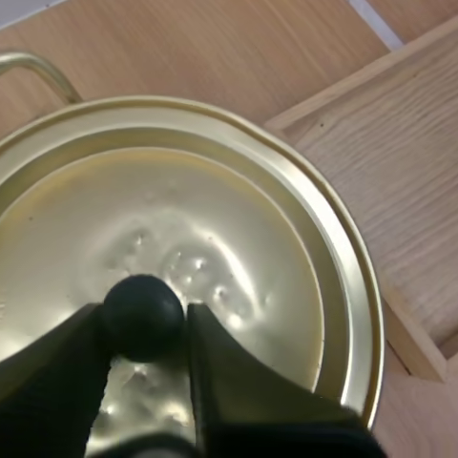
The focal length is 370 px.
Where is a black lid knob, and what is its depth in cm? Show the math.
Position in the image: (143, 318)
Opposite edges: (107, 333), (179, 301)
Apparent span = sqrt((179 - 107)^2 + (333 - 301)^2) = 79 px
True span: about 2.5 cm
Depth = focal length * true span / apparent span = 370 * 2.5 / 79 = 11.7 cm
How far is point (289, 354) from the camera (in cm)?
13.1
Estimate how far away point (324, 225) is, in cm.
14.0
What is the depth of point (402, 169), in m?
0.222
